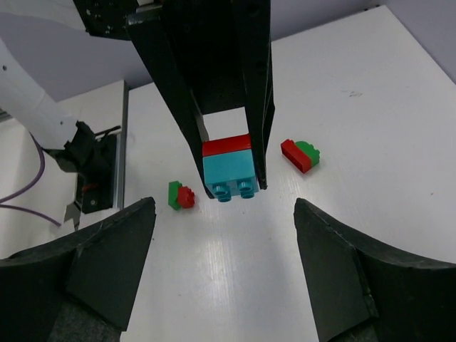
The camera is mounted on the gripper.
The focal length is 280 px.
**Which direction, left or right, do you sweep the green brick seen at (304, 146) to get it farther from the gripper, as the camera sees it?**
right

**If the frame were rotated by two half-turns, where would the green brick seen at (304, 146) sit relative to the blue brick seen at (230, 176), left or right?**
right

